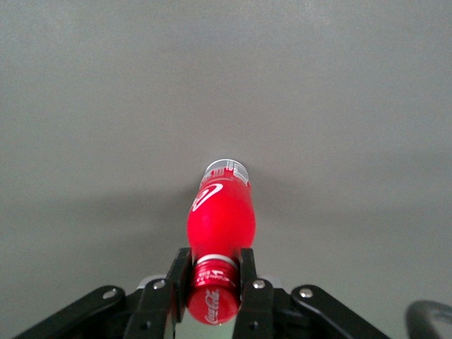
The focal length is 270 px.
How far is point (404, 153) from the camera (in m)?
0.304
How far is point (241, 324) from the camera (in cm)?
7.8
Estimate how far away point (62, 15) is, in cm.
25.5
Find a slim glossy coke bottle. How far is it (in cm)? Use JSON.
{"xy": [222, 222], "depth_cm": 16.2}
